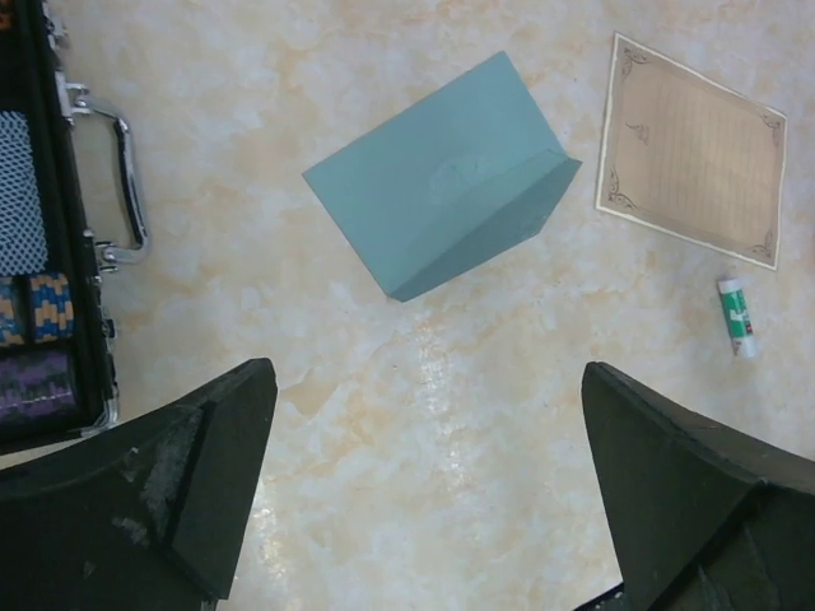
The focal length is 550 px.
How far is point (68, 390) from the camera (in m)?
0.306
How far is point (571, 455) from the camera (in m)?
0.482
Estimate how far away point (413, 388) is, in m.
0.430
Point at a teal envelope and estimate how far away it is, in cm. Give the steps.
Location: (443, 187)
Edge pixels: (405, 111), (494, 255)
Size in the image = √((494 - 405)² + (255 - 111)²) = 169 px
Actual size ≈ 13.8 cm
Distance = focal length × actual size / size in the image = 550 × 13.8 / 169 = 44.9 cm
